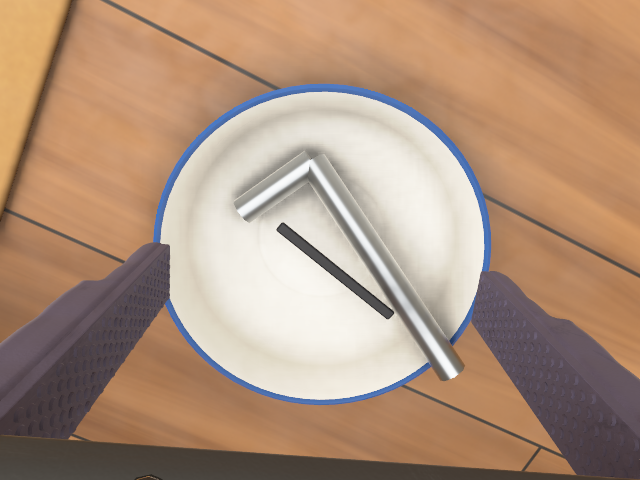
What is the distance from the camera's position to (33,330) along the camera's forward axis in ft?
0.406

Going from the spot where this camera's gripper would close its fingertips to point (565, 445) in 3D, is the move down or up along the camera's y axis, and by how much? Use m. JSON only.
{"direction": "down", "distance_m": 0.037}

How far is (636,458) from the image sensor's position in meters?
0.106

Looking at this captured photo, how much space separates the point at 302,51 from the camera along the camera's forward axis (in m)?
0.280

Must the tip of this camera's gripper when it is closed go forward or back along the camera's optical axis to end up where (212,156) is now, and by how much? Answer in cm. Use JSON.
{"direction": "forward", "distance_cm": 5.6}

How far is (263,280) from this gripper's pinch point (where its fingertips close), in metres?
0.108

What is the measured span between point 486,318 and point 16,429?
16.0 cm

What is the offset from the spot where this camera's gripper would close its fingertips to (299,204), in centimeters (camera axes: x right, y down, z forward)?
(-1.4, -4.0, 9.1)

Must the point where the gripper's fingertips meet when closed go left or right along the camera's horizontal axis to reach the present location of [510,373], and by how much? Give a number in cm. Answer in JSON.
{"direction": "right", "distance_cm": 6.4}

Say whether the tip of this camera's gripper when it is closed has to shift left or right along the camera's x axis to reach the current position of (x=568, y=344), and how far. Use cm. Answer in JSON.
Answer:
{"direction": "right", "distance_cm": 7.1}

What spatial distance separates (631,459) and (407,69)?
0.752ft

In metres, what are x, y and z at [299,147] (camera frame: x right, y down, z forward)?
(-0.012, -0.053, 0.282)

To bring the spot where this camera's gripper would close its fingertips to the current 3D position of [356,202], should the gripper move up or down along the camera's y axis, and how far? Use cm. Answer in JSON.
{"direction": "up", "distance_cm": 4.0}

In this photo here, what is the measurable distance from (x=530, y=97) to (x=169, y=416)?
316mm

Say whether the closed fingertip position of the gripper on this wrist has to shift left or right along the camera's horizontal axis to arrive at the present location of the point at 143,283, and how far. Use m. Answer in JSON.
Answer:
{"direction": "left", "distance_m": 0.063}

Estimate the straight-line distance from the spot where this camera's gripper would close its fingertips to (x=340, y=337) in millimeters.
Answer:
115

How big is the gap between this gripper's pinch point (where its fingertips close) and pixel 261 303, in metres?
0.111

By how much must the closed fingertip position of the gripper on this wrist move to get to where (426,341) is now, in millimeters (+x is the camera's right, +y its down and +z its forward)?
(55, 36, 56)

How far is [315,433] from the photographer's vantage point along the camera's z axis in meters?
0.354

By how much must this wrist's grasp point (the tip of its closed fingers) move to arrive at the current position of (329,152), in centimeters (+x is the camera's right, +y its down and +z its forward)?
(0.4, -6.9, 7.6)
